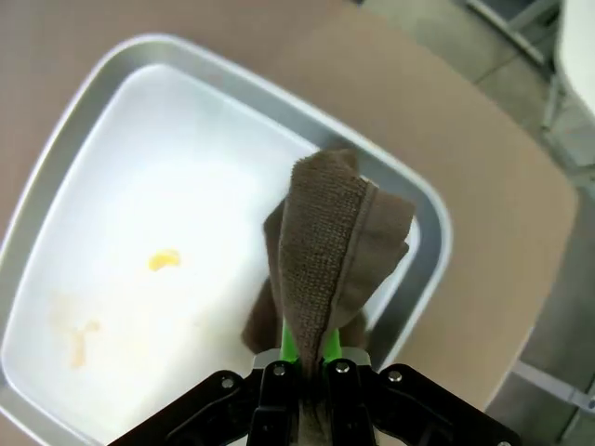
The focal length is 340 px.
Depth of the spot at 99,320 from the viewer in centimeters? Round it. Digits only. 22
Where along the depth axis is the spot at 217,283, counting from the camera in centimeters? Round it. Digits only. 23
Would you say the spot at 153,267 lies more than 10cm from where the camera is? Yes
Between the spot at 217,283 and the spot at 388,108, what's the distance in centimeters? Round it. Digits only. 18
